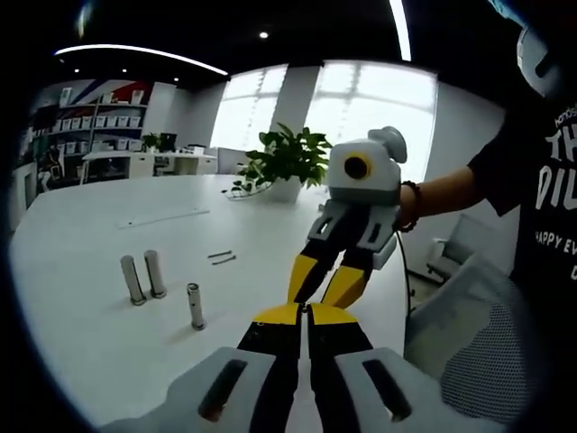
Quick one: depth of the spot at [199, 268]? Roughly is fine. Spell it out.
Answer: twenty-nine centimetres
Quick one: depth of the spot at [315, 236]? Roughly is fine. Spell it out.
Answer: eighteen centimetres
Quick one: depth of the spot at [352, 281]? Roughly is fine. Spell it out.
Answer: thirteen centimetres
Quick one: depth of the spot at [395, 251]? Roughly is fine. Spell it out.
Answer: sixty centimetres
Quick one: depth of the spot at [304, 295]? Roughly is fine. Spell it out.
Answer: fourteen centimetres
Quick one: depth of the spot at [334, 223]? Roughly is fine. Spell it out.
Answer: eighteen centimetres
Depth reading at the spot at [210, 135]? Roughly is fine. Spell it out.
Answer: three hundred ninety-three centimetres
